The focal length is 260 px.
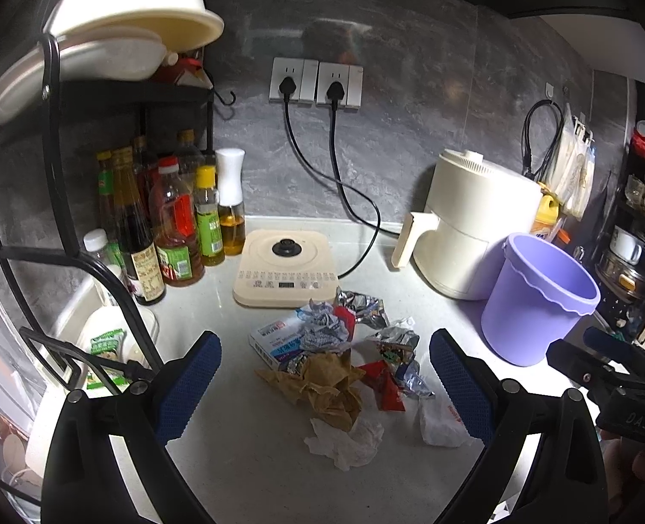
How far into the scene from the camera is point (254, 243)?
1.685 feet

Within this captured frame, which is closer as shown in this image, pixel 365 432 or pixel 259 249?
pixel 365 432

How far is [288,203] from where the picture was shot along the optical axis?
561 millimetres

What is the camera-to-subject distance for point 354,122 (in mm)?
477

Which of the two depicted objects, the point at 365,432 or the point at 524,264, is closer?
the point at 365,432

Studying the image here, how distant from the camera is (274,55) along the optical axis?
0.38 metres

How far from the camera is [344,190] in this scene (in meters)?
0.56

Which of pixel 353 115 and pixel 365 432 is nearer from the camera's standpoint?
pixel 365 432

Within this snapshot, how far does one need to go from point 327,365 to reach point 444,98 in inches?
22.58

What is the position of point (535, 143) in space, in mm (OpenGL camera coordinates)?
(608, 338, -507)

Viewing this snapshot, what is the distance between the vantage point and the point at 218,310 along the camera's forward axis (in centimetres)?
38.8

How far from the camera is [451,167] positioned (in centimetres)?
40.3

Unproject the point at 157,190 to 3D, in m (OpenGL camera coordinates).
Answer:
(-0.254, 0.109, -0.336)

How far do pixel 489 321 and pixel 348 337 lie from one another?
252 millimetres

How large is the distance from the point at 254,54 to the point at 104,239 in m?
0.42

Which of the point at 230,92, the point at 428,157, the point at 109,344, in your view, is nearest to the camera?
the point at 109,344

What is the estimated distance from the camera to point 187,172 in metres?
0.40

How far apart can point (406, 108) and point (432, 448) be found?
23.29 inches

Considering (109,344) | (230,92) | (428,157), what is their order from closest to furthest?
(109,344) < (230,92) < (428,157)

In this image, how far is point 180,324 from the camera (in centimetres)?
35.1

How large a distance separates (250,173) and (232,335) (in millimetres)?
333

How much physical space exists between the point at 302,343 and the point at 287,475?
6.20 inches

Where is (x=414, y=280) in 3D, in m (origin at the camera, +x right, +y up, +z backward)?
(0.187, -0.039, -0.514)
